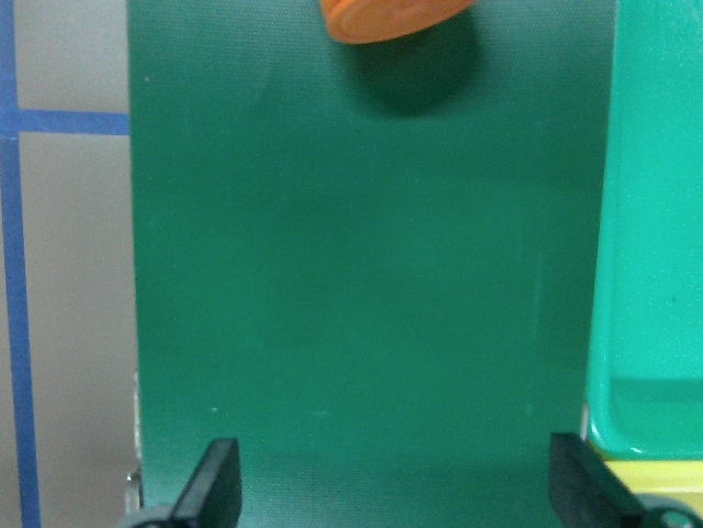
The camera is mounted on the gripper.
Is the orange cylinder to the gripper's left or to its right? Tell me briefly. That's left.
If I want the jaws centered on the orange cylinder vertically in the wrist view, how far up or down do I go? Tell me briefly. Just 129 millimeters up.
